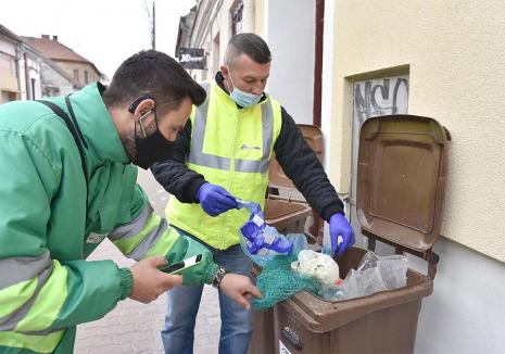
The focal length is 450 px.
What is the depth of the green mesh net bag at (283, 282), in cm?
176.6
